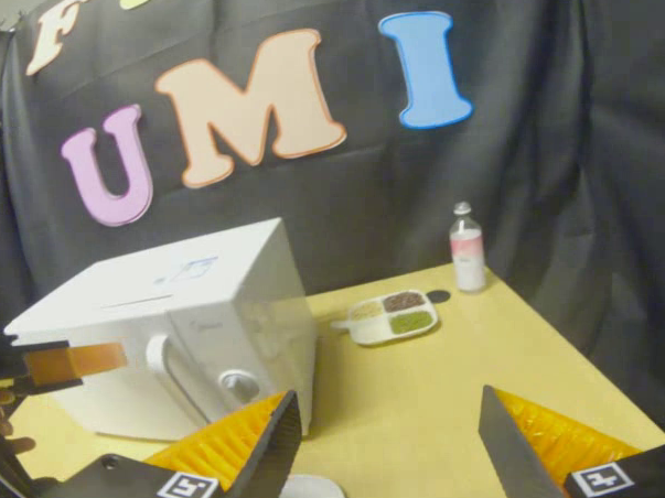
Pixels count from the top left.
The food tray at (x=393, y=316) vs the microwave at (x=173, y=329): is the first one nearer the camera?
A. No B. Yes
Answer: A.
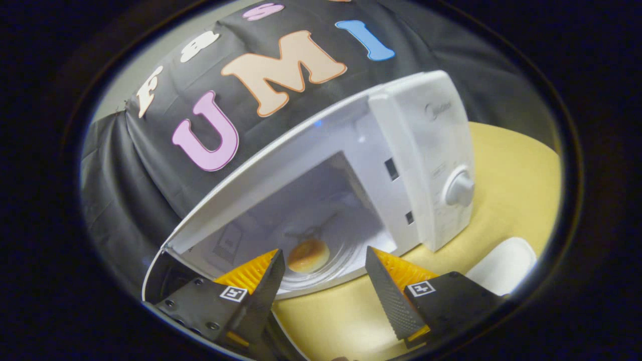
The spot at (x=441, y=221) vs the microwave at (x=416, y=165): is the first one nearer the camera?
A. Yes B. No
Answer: B.
